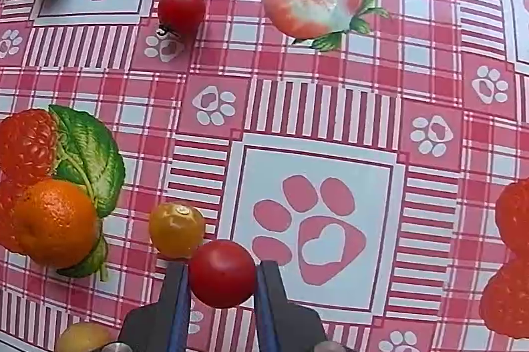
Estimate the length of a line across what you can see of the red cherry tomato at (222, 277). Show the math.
Real span ≈ 2.0 cm
Edges: (222, 240), (222, 308)
Span in pixels = 308 − 240 = 68 px
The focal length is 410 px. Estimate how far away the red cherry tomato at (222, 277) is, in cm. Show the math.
Depth = focal length × real span ÷ span in pixels = 410 × 2.0 ÷ 68 = 12.1 cm
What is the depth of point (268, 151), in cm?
17.6
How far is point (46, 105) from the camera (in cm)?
20.2
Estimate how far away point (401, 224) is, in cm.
16.2
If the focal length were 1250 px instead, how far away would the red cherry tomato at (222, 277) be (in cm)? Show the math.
Depth = focal length × real span ÷ span in pixels = 1250 × 2.0 ÷ 68 = 36.8 cm
